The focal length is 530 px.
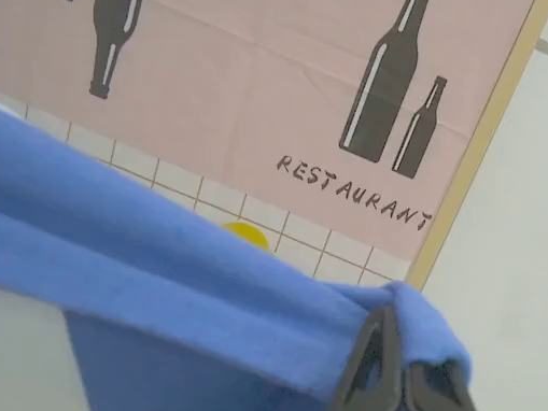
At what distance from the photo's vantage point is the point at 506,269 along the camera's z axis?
2.337 ft

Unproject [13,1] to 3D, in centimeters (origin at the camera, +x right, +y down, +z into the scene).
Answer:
(-25.4, -20.1, 61.4)

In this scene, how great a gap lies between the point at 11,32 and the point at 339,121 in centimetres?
34.4

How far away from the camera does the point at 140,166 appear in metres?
0.616

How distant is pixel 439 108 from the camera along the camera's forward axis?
0.548 m

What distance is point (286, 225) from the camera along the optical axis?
592 millimetres

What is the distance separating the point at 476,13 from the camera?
52.5cm

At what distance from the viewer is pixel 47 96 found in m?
0.622

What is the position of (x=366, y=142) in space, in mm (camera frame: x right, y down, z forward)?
(98, -66, 561)

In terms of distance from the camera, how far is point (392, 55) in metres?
0.547

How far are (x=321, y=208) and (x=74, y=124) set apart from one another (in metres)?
0.272

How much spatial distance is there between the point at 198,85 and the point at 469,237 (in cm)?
40.3

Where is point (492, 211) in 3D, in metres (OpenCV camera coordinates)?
(0.301, 0.005, 0.700)

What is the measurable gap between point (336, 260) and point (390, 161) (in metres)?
0.123

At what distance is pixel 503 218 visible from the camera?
0.700 metres

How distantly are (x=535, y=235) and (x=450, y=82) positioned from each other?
288mm

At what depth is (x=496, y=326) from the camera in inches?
28.81

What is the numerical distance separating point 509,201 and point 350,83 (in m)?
0.299
